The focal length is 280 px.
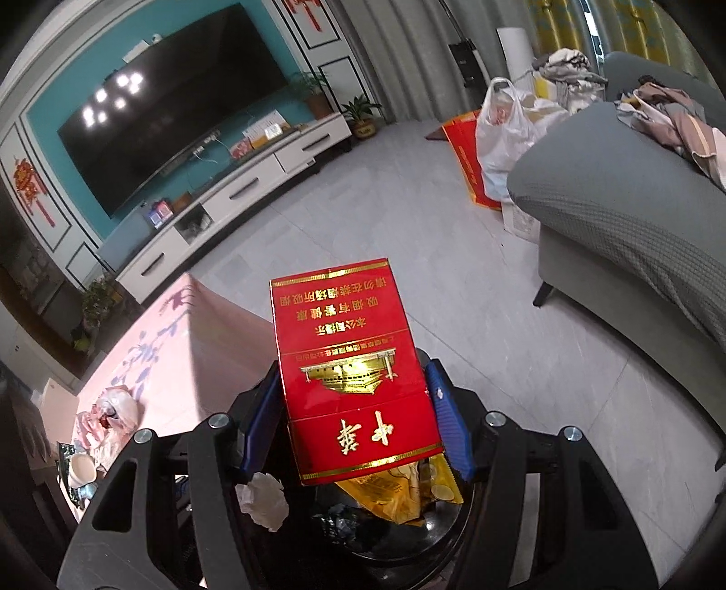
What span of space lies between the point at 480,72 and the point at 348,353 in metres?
1.69

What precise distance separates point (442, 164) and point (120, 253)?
2209mm

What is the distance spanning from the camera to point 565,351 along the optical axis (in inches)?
20.25

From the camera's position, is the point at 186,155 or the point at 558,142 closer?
the point at 558,142

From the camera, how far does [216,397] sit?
315 mm

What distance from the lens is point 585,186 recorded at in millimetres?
292

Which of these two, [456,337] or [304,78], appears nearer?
[456,337]

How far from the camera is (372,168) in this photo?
1.62 m

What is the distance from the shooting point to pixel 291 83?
5.573 feet

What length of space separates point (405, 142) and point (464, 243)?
1.26 metres

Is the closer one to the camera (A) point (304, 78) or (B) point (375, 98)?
(A) point (304, 78)

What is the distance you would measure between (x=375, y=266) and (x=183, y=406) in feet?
1.02

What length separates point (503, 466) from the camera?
5.3 centimetres

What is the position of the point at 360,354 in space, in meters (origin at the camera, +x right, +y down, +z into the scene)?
(0.000, 0.023, 0.107)

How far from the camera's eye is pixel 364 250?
3.529ft

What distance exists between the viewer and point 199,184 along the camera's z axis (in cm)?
172.5

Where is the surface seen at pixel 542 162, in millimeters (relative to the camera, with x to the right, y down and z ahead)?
(323, -234, 376)
